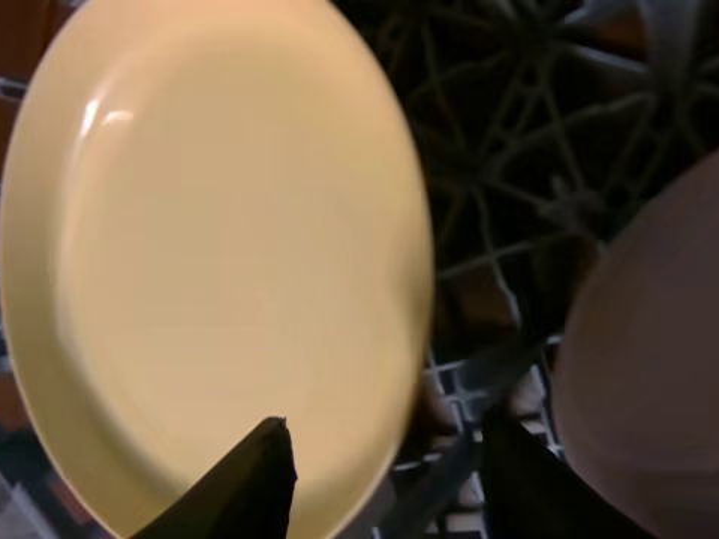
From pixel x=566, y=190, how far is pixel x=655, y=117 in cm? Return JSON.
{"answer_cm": 3.8}

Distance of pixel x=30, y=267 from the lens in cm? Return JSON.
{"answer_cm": 22.1}

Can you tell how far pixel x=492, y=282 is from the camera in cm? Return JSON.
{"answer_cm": 20.1}

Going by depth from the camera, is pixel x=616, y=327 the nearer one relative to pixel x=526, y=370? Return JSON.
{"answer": true}

